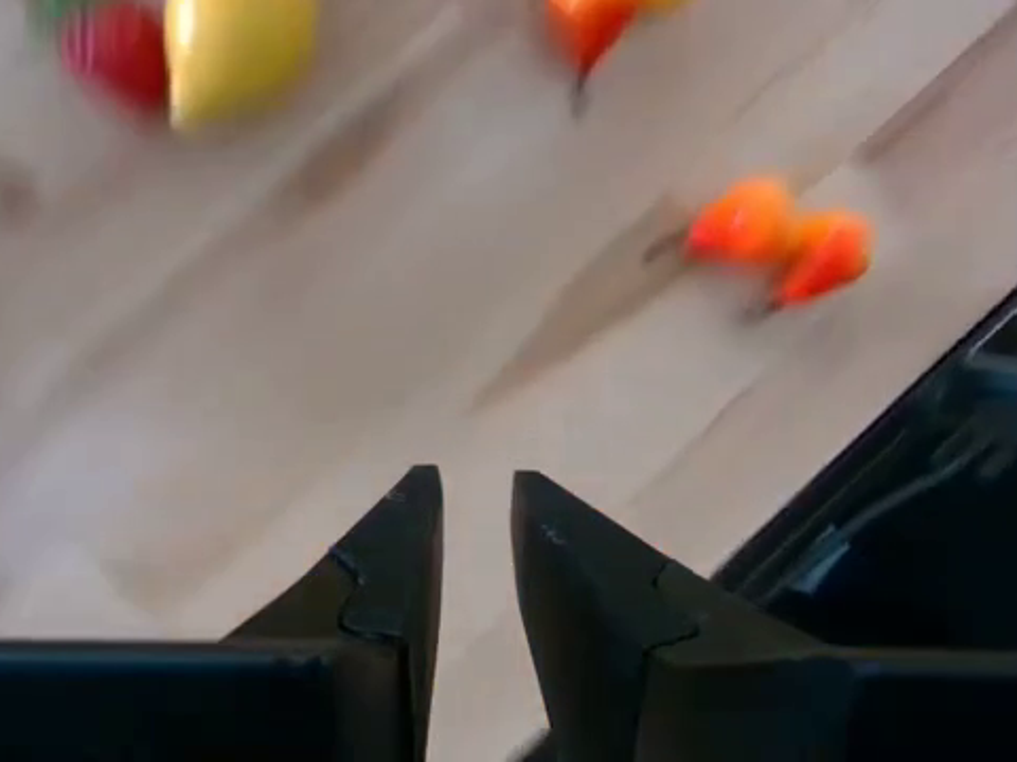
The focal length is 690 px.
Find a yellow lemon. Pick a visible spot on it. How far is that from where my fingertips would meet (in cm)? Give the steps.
Where the fingertips would meet: at (472, 505), depth ≈ 11.0 cm
Yellow lemon: at (238, 41), depth ≈ 19.1 cm
Forward = object depth - fingertip depth = 19.1 - 11.0 = 8.1 cm
Right of the fingertips ≈ -5.8 cm
Down from the fingertips ≈ -11.6 cm
Total distance = √(forward² + right² + down²) = √(8.1² + (-5.8)² + (-11.6)²) = 15.3 cm
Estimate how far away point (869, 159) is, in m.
0.27
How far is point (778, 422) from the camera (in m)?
0.28
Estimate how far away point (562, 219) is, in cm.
25.0
